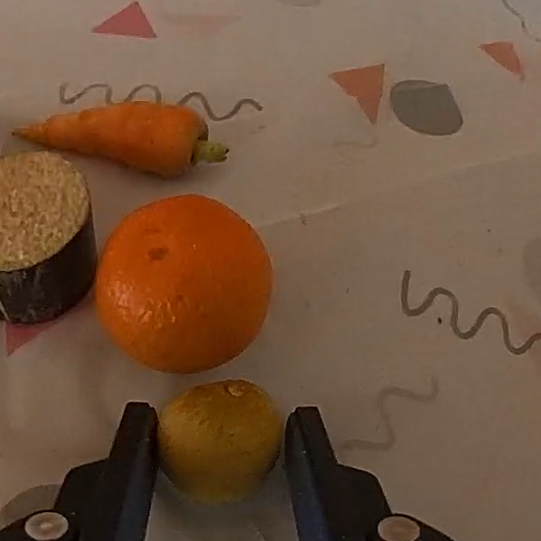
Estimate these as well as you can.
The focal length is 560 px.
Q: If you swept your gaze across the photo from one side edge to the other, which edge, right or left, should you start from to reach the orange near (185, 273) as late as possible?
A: right
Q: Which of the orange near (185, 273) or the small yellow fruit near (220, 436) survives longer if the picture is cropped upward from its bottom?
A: the orange
